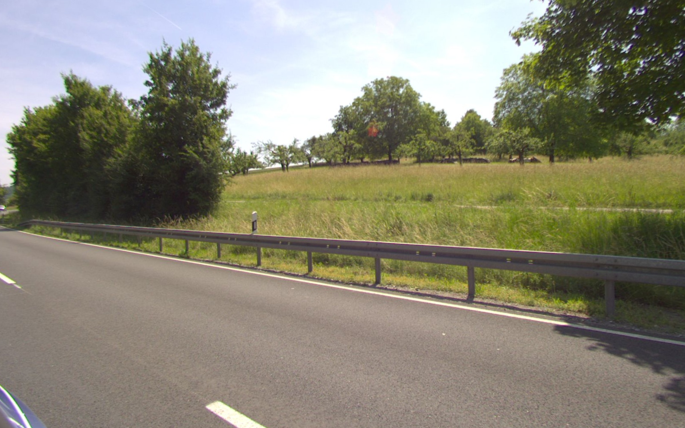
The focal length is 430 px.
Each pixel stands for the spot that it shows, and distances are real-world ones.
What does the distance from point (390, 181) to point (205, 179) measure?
12797mm

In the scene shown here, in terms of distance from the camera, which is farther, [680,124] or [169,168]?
[169,168]

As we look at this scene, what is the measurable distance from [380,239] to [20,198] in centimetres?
8284

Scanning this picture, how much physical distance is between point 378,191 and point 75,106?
27331 millimetres

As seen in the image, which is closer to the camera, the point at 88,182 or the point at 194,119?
the point at 194,119

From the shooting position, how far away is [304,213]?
56.0 feet

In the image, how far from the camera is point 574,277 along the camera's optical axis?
5680 mm

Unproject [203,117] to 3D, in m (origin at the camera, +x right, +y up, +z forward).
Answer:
(-7.39, 5.00, 22.96)

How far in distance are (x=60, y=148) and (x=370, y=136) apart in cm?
3202

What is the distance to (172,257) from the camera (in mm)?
14672

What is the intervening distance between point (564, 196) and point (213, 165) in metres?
16.9

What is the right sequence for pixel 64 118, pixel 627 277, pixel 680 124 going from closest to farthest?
1. pixel 627 277
2. pixel 680 124
3. pixel 64 118

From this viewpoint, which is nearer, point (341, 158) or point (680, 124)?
point (680, 124)

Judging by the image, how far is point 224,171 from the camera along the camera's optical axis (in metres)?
24.8

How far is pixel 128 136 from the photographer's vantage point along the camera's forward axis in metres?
28.8

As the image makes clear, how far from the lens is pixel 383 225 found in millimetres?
13712

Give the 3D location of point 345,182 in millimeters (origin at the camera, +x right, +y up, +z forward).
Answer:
(245, 2198, 30727)

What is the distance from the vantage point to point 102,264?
12.7 meters

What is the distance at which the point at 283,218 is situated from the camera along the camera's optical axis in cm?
1792

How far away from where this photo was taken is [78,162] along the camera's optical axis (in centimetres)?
3700

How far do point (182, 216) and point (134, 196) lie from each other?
12.5ft

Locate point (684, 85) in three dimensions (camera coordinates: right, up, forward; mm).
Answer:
(6772, 2472, 8131)

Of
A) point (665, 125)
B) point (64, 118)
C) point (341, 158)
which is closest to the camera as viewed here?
point (665, 125)
